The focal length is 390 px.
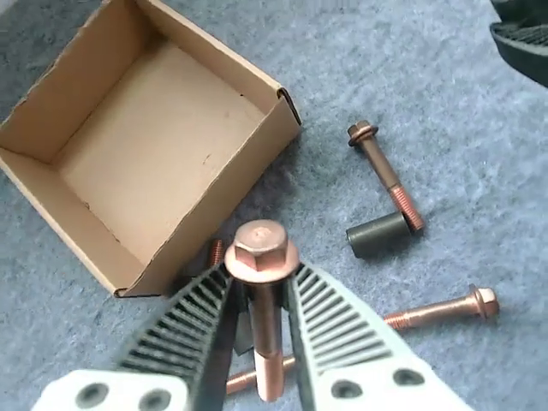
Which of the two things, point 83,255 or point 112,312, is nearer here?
point 83,255

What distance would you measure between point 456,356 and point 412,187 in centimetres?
9.8

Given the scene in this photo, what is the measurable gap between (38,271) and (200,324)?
0.844 feet

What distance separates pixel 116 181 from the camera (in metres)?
0.29

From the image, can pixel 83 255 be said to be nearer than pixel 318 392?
No

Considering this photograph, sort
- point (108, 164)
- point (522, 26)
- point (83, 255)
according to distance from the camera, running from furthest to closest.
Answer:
point (108, 164), point (83, 255), point (522, 26)

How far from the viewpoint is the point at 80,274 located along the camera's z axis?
11.24 inches

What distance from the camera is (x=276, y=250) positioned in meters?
0.12

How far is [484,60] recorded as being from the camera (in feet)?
0.80

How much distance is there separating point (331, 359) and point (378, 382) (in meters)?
0.01

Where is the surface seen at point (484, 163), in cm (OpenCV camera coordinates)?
(12.5, -2.5, 23.1)

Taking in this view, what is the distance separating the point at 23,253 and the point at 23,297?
0.111 feet

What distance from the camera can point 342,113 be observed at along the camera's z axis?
260mm

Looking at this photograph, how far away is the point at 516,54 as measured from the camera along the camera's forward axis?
14.5cm

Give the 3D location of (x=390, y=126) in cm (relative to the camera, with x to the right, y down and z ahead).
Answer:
(7.6, -5.1, 25.0)

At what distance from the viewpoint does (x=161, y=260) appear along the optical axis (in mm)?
227

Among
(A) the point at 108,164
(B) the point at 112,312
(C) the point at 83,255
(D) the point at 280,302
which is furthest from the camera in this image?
(A) the point at 108,164

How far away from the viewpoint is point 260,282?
4.49 inches

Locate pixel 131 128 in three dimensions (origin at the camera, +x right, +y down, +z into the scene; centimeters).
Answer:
(-11.0, -6.0, 29.9)

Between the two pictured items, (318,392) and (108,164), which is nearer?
(318,392)

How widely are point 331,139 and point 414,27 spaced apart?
0.09 metres

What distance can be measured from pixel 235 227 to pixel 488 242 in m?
0.15

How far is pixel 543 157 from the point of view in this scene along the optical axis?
0.22 m
